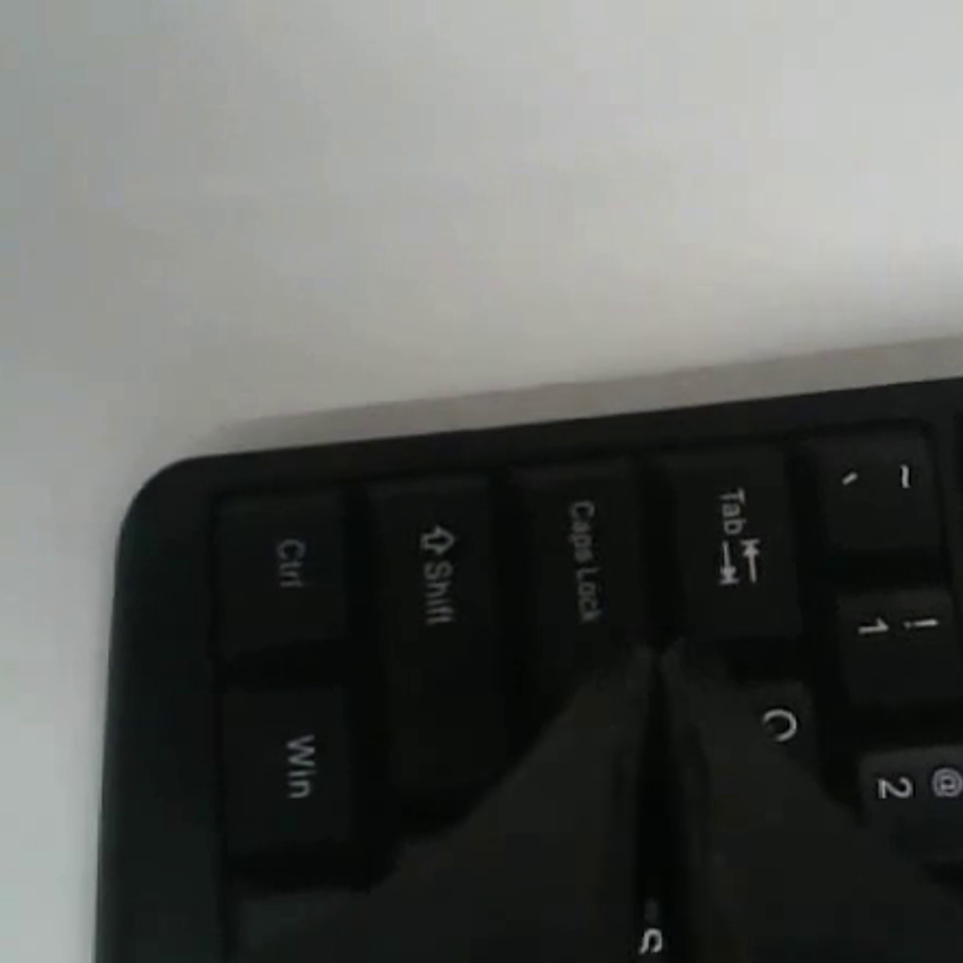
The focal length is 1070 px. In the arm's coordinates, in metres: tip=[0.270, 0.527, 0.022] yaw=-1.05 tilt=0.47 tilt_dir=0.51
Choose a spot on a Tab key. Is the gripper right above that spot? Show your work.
Tab key: at (732, 545)
Where the gripper would land: (648, 742)
Error right in the picture ≈ 0.010 m
Error up in the picture ≈ 0.027 m
Picture right, in the arm's axes = (cos(yaw), sin(yaw)) = (cos(-1.05), sin(-1.05)) = (0.498, -0.867)
Picture up, in the arm's axes = (-sin(yaw), cos(yaw)) = (0.867, 0.498)
Move = error right × picture right + error up × picture up = 0.010 × (0.498, -0.867) + 0.027 × (0.867, 0.498) = (0.028, 0.005) m
Goal = tip + move = (0.270, 0.527) + (0.028, 0.005) = (0.298, 0.532) m
Distance to move = √(0.028² + 0.005²) = 0.028 m
Lined up (within 0.02 m)? 0.028 ≥ 0.02, so no
